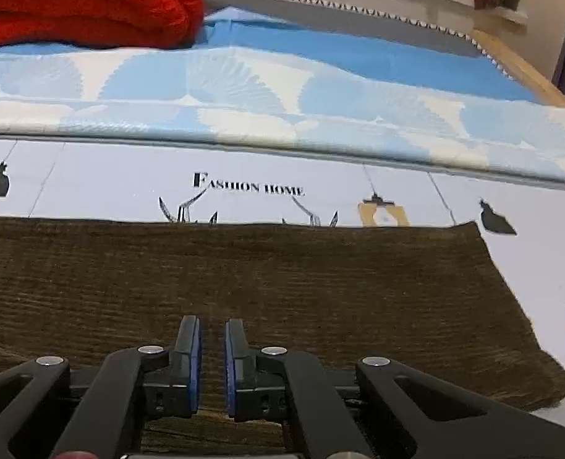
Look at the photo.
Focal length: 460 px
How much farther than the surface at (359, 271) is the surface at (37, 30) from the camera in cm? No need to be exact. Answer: 24 cm.
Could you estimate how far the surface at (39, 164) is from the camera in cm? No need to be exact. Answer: 48 cm.
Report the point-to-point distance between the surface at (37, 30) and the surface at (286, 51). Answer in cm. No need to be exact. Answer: 46 cm.
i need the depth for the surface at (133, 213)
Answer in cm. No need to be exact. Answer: 45 cm.
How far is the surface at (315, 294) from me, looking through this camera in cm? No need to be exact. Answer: 41 cm.
